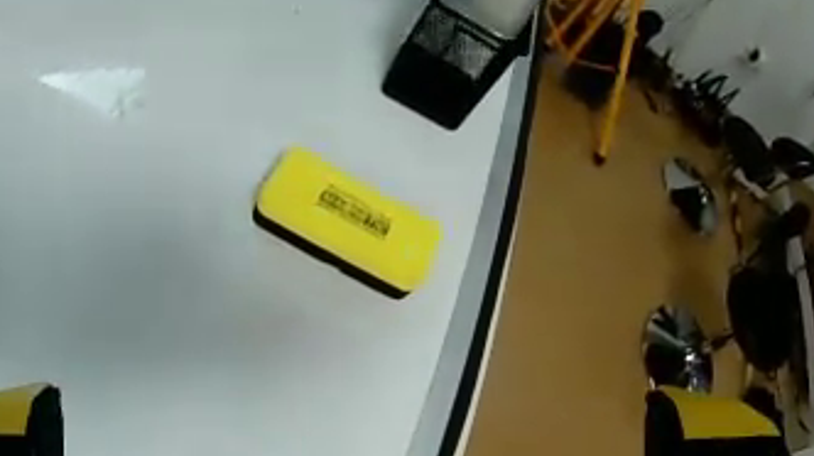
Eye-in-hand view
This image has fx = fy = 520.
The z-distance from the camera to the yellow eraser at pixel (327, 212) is 308 millimetres.
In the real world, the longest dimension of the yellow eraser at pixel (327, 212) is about 109 millimetres.
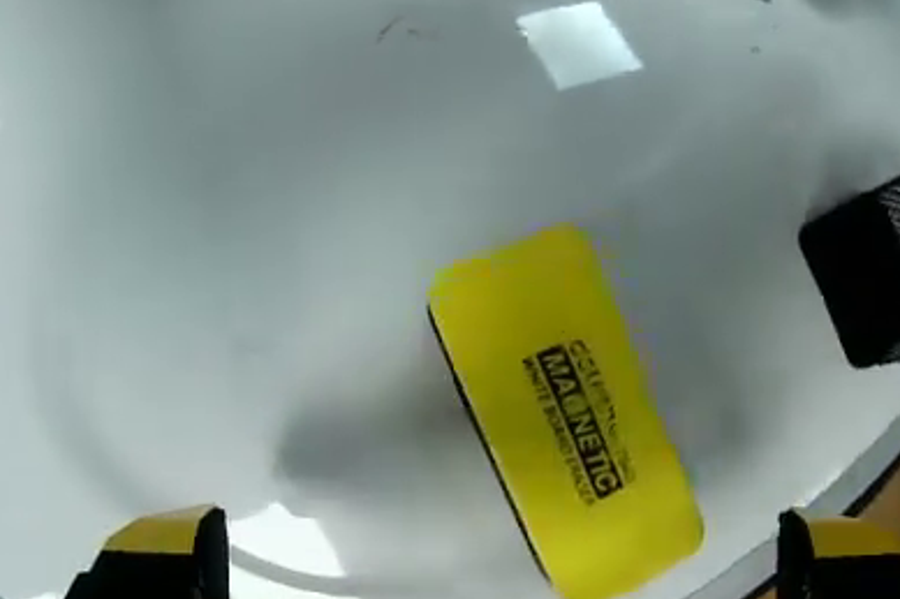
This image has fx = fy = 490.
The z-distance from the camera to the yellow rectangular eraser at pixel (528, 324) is 138 millimetres.
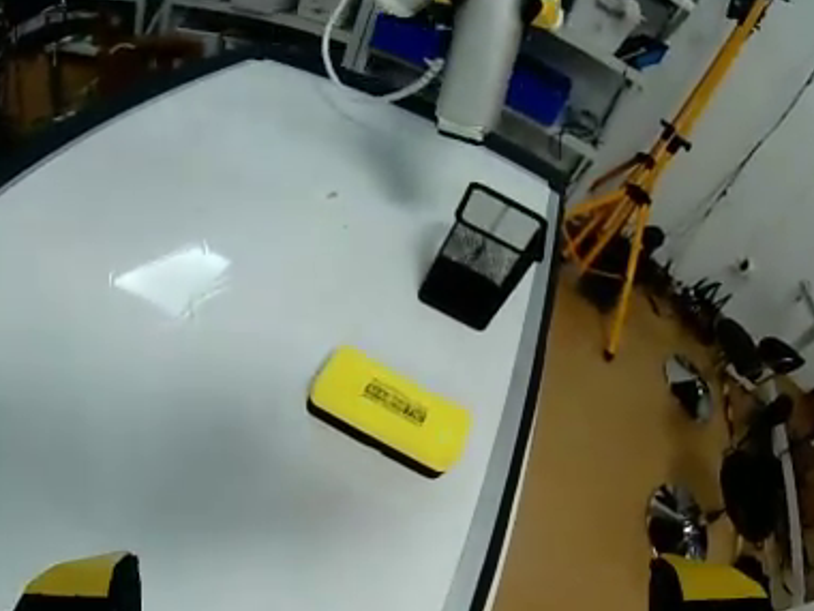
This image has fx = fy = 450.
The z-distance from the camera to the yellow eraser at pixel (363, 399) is 307 millimetres.
